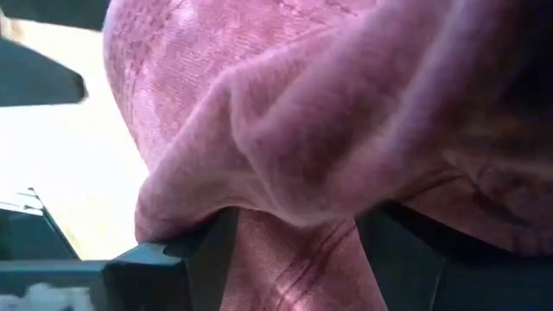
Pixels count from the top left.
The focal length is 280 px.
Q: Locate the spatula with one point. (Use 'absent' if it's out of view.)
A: absent
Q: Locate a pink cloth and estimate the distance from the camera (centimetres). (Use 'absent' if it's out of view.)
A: (x=294, y=250), 10.6 centimetres
